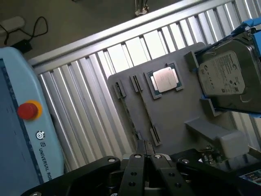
the holder seen at [171, 110] camera distance	13 in
the square processor chip seen at [165, 79] camera distance	12 in
the silver hard drive seen at [226, 77] camera distance	9 in
the point at [111, 138] camera distance	13 in
the point at [75, 103] camera distance	13 in
